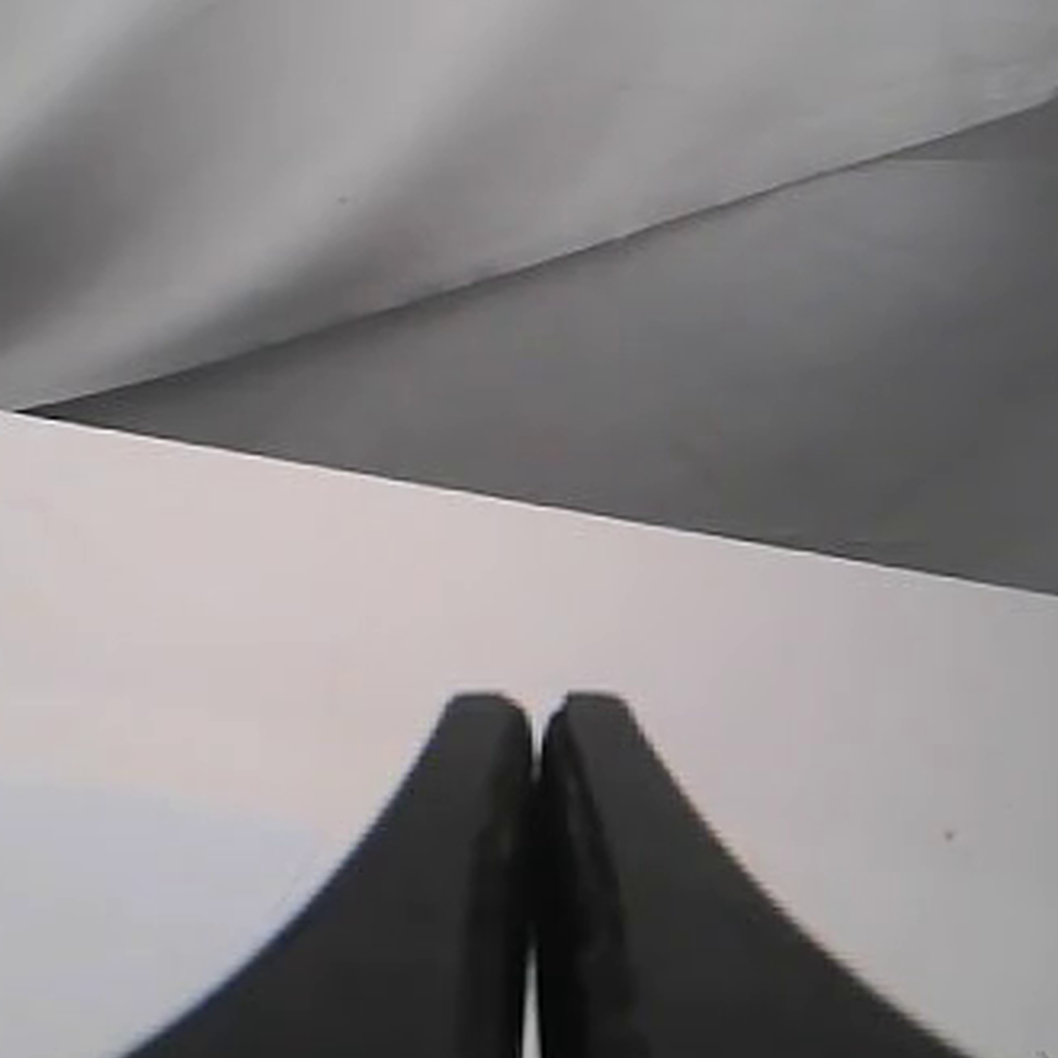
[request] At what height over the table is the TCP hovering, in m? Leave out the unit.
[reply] 0.223
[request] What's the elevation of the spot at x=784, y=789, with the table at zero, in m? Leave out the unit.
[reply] 0.000
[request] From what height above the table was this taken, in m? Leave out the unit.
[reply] 0.300
